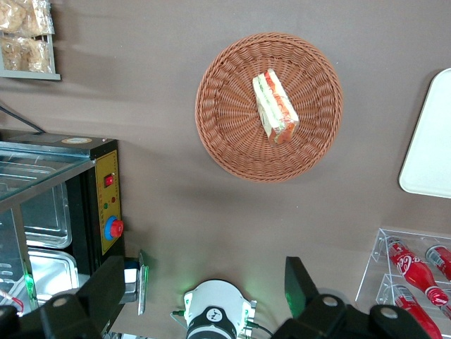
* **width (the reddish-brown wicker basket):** 28.9 centimeters
